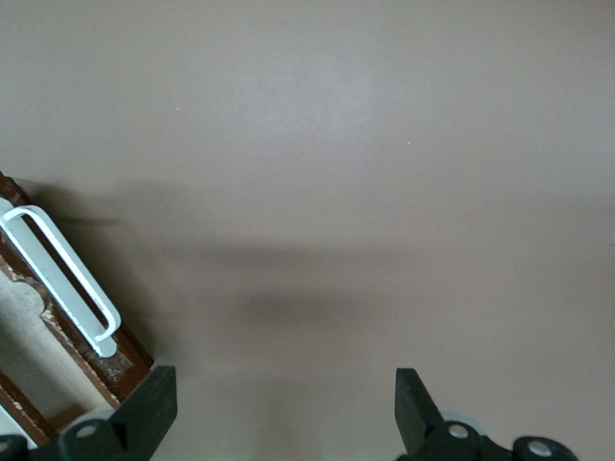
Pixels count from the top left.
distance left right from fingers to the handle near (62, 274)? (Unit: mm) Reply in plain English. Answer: The lateral move that lines the hand up with the handle near (62, 274) is 262 millimetres to the left.
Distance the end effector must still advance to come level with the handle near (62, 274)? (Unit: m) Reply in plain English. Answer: Looking down the gripper's axis, the fingertips are behind the handle near (62, 274) by 0.249 metres.
